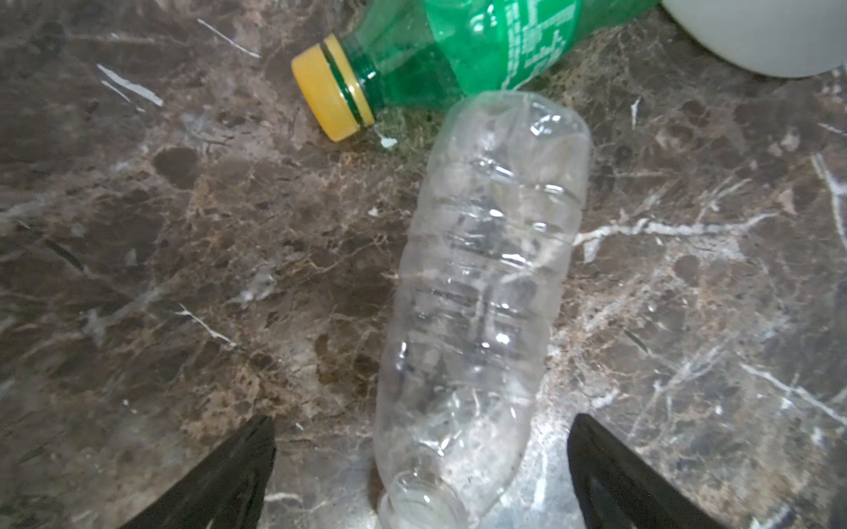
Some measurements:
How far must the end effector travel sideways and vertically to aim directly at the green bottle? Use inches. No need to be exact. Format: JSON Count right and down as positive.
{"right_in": 0, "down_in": -4}

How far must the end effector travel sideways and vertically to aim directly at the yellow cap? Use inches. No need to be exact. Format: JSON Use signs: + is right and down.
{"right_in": -1, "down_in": -4}

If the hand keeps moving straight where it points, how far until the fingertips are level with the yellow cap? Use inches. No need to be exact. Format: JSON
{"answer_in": 2}

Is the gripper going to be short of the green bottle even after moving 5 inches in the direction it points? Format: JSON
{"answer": false}

